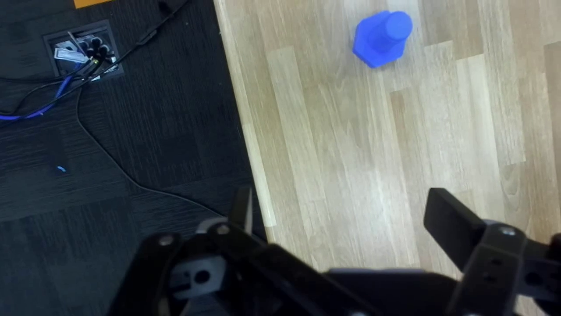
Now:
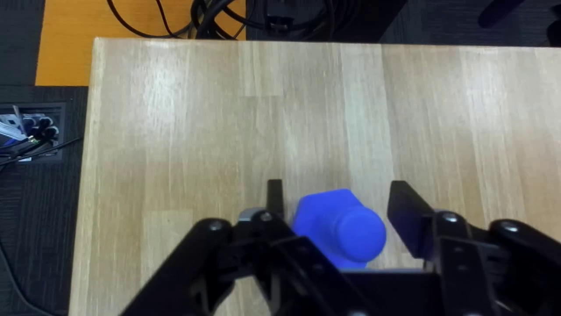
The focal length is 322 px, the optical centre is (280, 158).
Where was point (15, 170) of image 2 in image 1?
[91, 89]
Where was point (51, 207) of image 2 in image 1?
[131, 113]
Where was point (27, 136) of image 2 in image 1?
[88, 57]
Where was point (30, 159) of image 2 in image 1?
[98, 77]
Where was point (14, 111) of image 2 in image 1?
[70, 37]
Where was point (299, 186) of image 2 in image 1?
[355, 19]
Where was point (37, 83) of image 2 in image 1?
[77, 6]
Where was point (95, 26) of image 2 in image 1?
out of view
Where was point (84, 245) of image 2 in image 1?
[237, 78]
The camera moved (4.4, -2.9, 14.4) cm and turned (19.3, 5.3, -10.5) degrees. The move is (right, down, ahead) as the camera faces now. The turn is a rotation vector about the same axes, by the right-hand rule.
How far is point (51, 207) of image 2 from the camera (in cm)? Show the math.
In image 1: (131, 113)
Lens distortion: small
Corrected for the turn = (131, 113) rotated by (-19.3, -5.3, 10.5) degrees = (95, 192)
Parallax in x = 95 − 51 = 44 px
Pixels from centre = 95 − 280 = -185 px
Depth = (focal length × move right − pixels from centre × move ahead) / parallax = (322 × 4.4 − (-185) × 14.4) / 44 = (1416.8 − (-2664)) / 44 = 4080.8 / 44 = 92.7 cm
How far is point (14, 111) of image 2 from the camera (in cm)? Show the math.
In image 1: (70, 37)
Lens distortion: small
Corrected for the turn = (70, 37) rotated by (-19.3, -5.3, 10.5) degrees = (61, 109)
Parallax in x = 61 − 14 = 47 px
Pixels from centre = 61 − 280 = -219 px
Depth = (focal length × move right − pixels from centre × move ahead) / parallax = (322 × 4.4 − (-219) × 14.4) / 47 = (1416.8 − (-3153.6)) / 47 = 4570.4 / 47 = 97.2 cm
